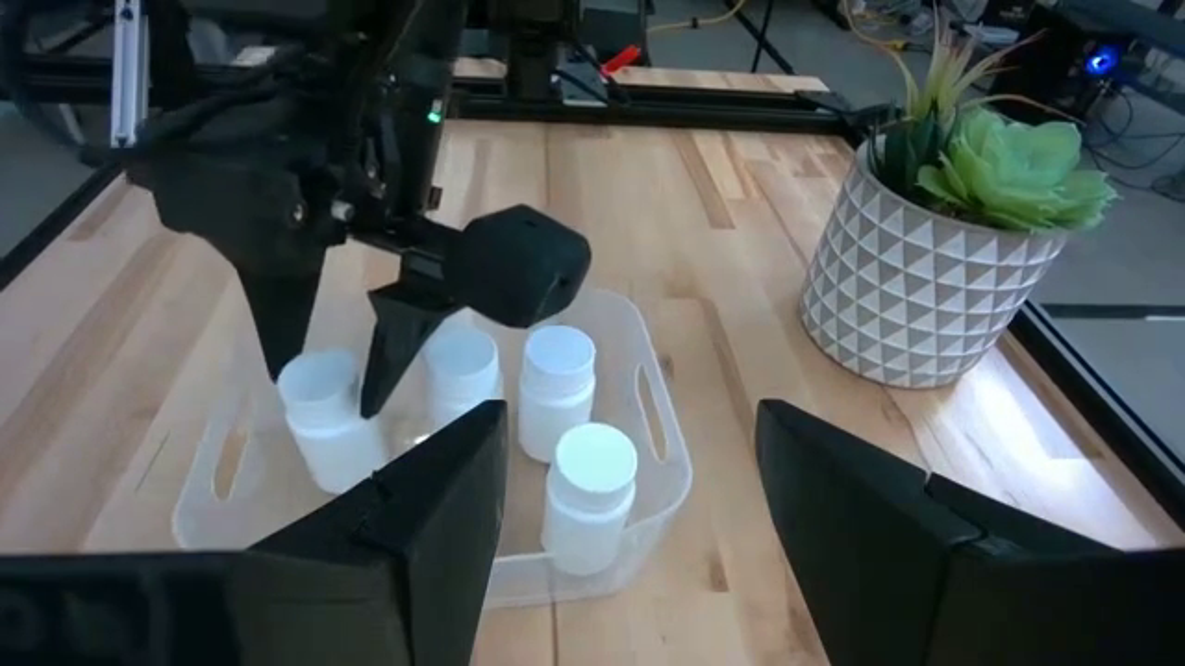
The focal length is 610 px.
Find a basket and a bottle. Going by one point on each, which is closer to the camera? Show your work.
Basket: at (228, 518), depth ≈ 30.0 cm
Bottle: at (595, 470), depth ≈ 25.3 cm
Depths: 25.3 < 30.0
Answer: bottle
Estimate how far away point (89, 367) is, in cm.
36.3
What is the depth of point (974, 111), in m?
0.347
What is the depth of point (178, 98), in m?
0.614
